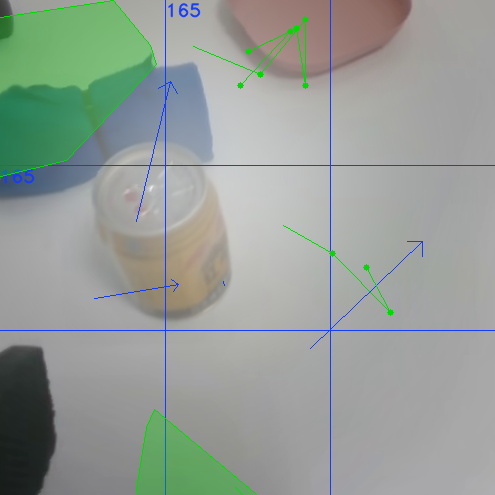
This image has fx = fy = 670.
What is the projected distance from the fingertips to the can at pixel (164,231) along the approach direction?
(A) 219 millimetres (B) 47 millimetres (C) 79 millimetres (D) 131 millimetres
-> (A)
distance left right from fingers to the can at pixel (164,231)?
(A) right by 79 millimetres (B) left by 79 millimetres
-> (B)
